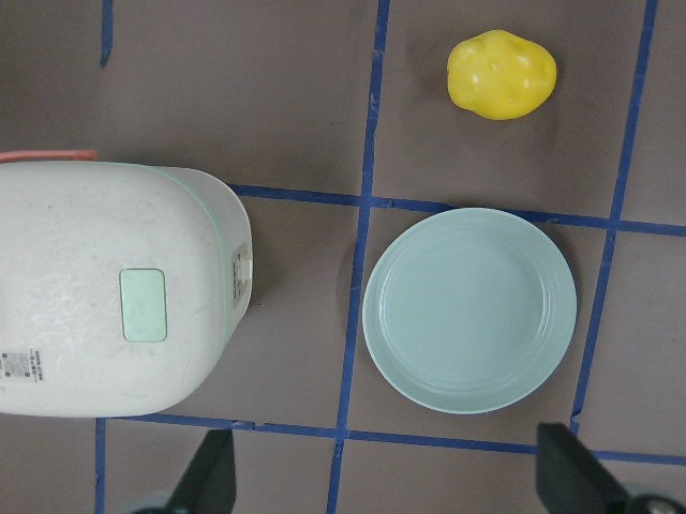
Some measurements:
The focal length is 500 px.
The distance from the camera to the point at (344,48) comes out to 44.8 centimetres.
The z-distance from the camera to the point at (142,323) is 29.9 centimetres.
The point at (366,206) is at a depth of 47.3 centimetres.
